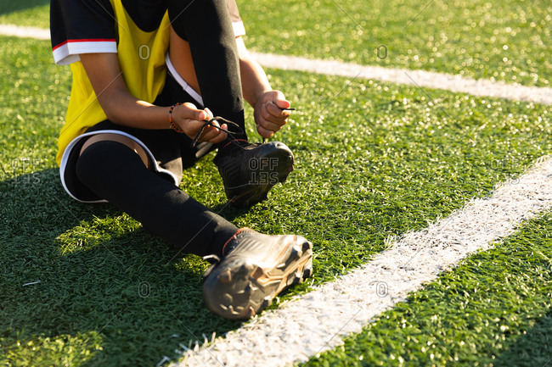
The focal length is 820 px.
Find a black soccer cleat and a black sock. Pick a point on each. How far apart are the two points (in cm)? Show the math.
Black soccer cleat: pixel (255, 272), depth ≈ 130.9 cm
Black sock: pixel (151, 200), depth ≈ 143.8 cm
Offset across the image ≈ 21.7 cm
Depth offset = 143.8 - 130.9 = 12.9 cm
Total distance = √(offset across the image² + depth offset²) = √(21.7² + 12.9²) = 25.2 cm
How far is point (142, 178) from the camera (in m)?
1.471
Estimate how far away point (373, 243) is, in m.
1.517
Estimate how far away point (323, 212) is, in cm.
161.9
